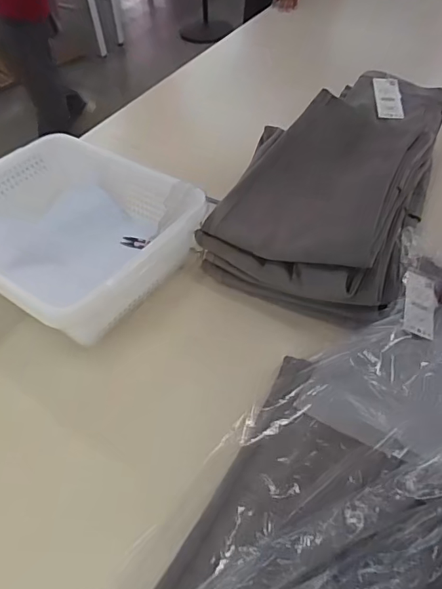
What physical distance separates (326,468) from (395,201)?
426 millimetres

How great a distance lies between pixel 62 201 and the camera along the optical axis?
0.913 m

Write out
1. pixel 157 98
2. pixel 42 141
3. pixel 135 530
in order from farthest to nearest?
pixel 157 98
pixel 42 141
pixel 135 530

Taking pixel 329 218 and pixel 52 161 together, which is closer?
pixel 329 218

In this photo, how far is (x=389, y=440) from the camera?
24.72 inches

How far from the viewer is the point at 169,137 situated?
139.0 centimetres

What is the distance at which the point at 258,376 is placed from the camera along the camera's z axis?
76.1 centimetres

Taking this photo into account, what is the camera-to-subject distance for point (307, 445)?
25.76 inches

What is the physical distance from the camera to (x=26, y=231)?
88.1cm

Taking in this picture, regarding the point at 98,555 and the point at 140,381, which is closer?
the point at 98,555

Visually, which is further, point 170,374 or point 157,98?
point 157,98

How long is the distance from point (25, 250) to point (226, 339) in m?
0.411

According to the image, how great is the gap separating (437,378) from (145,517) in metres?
0.455

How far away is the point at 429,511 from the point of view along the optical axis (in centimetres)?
55.0

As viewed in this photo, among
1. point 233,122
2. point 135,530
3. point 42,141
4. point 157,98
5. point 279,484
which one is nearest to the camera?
point 279,484

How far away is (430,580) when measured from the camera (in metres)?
0.515

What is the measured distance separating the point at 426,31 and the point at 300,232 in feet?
3.792

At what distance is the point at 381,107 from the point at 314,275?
17.64 inches

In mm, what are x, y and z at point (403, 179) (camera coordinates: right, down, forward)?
(299, -189, 779)

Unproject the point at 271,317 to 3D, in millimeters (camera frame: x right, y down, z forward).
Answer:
(84, 39, 807)

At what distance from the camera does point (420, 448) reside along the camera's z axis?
2.015 ft

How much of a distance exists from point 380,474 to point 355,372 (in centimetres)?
14.6

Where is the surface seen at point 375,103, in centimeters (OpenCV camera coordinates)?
(31.2, -38.5, 95.6)
